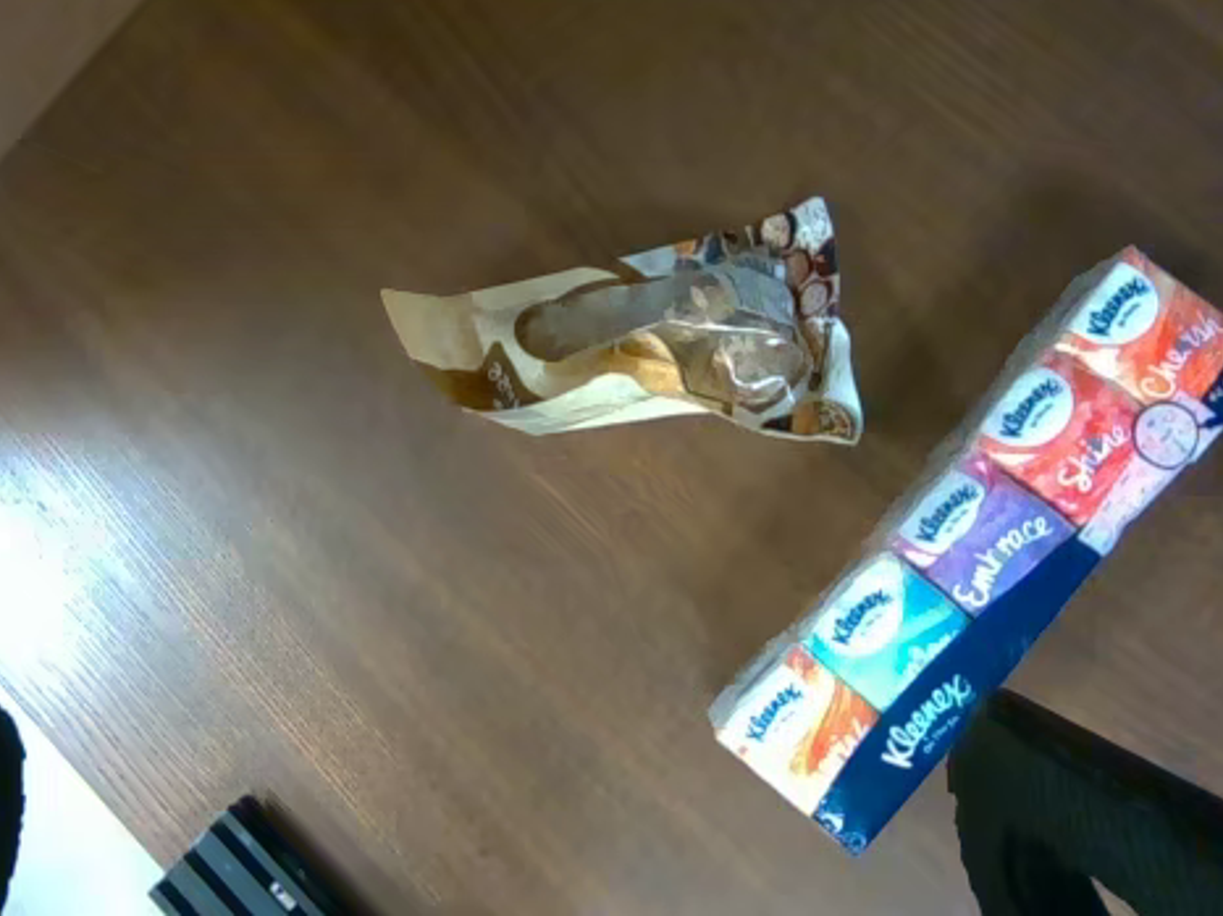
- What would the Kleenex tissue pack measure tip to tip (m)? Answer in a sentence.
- It comes to about 0.262 meters.
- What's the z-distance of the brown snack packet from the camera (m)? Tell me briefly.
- 0.377 meters, roughly.
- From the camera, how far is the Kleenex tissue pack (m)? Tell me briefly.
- Looks like 0.341 meters.
